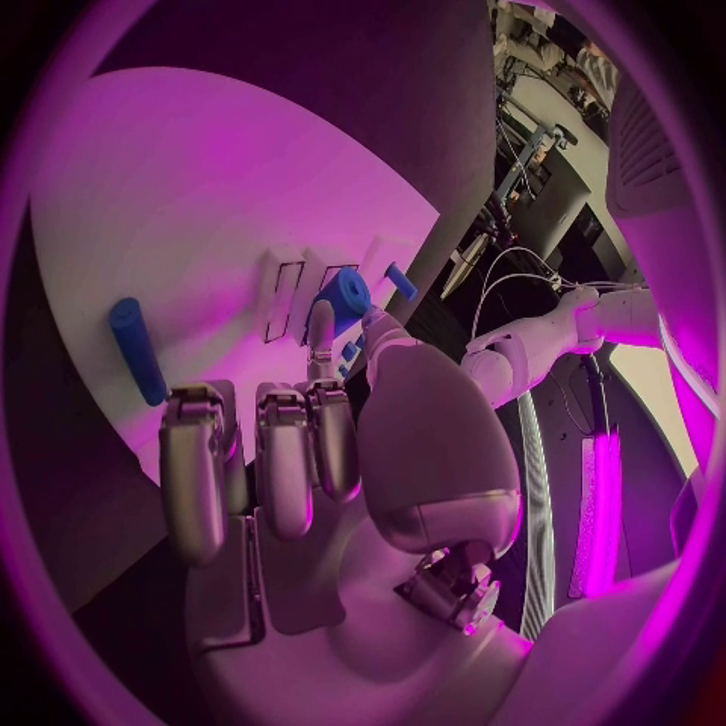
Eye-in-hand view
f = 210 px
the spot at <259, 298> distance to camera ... 12.4cm.
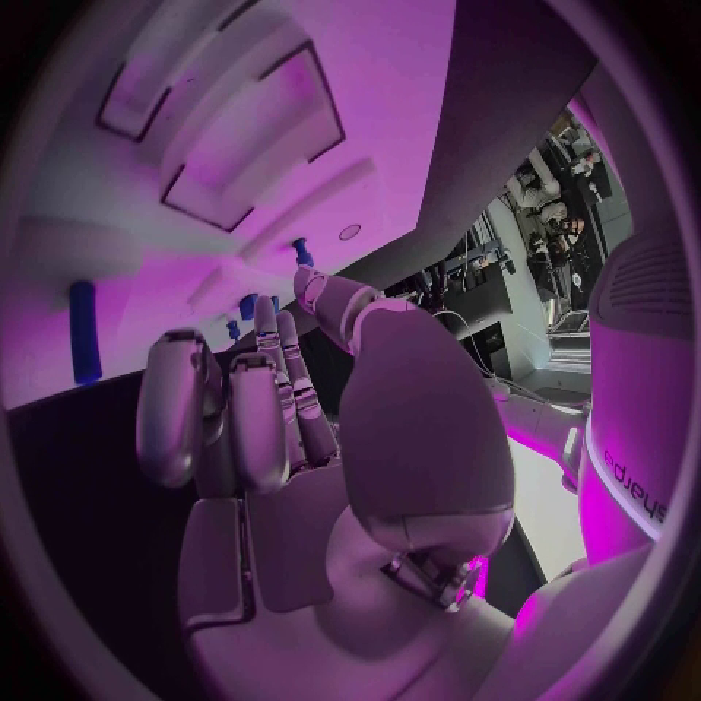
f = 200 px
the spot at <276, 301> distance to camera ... 23.3cm.
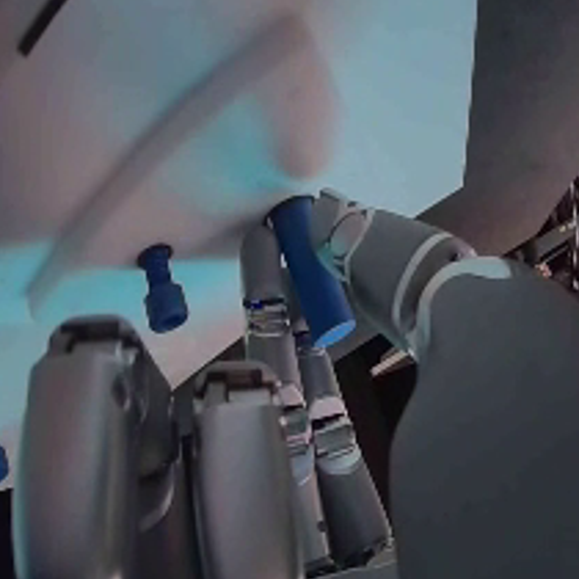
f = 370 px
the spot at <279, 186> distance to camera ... 13.0cm.
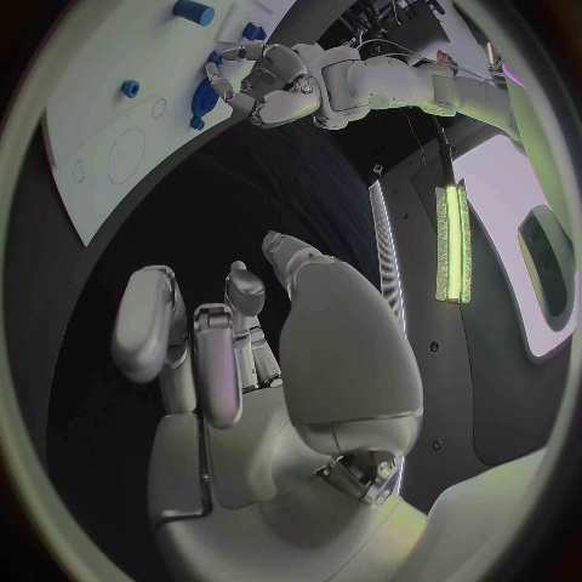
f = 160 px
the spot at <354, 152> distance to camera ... 228.6cm.
